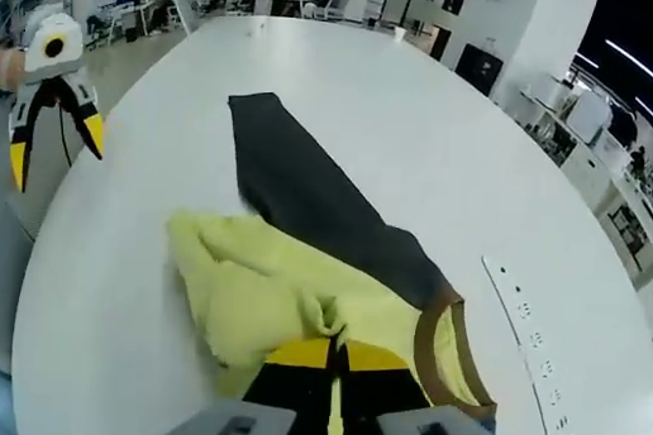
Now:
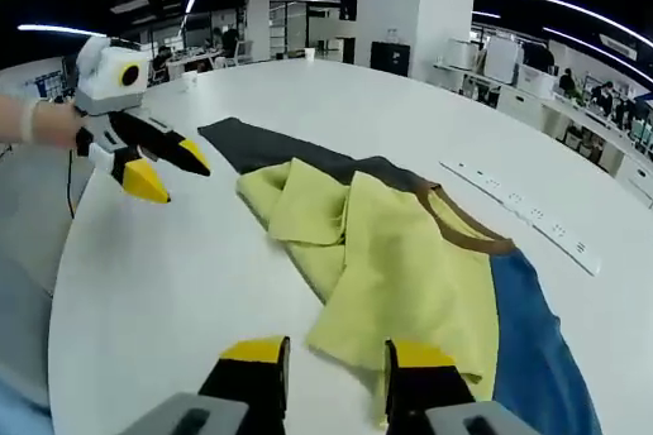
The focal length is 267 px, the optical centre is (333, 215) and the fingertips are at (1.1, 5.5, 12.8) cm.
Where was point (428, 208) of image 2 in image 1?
[426, 338]
